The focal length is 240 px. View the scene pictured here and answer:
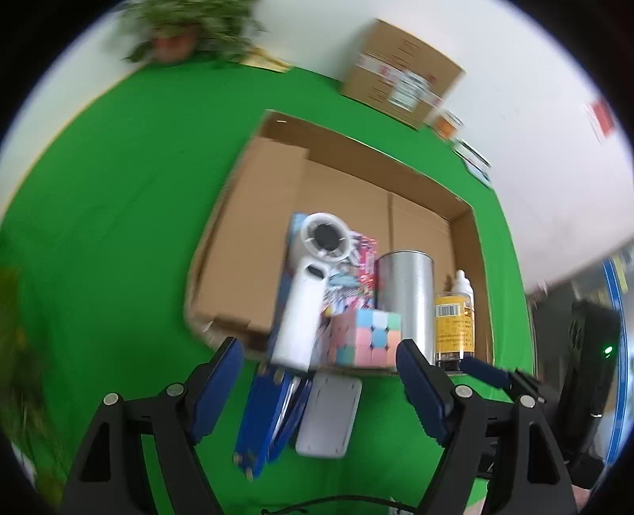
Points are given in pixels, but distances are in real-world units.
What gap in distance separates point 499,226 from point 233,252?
0.815 metres

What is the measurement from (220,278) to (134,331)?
142mm

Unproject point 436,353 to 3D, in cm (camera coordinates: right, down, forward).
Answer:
(15.1, 10.3, 27.5)

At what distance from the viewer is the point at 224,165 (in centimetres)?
35.2

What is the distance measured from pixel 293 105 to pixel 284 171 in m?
0.336

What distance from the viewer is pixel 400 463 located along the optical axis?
0.874 feet

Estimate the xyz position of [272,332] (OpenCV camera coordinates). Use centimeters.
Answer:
(-4.5, 5.7, 22.9)

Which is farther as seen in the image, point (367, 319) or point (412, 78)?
point (412, 78)

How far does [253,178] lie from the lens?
27.5 cm

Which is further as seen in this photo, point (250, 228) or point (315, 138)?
point (315, 138)

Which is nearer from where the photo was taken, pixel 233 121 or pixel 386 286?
pixel 386 286

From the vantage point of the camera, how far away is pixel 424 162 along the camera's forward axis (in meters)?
0.583

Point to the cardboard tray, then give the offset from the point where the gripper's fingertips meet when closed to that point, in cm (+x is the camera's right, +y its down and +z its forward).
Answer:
(277, 130), offset (-6.9, -27.4, 22.4)

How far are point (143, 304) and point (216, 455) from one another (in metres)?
0.201

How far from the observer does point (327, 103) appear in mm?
543

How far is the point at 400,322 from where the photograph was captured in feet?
0.787

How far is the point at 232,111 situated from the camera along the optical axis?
1.356 feet

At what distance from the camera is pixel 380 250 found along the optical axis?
38.7 cm
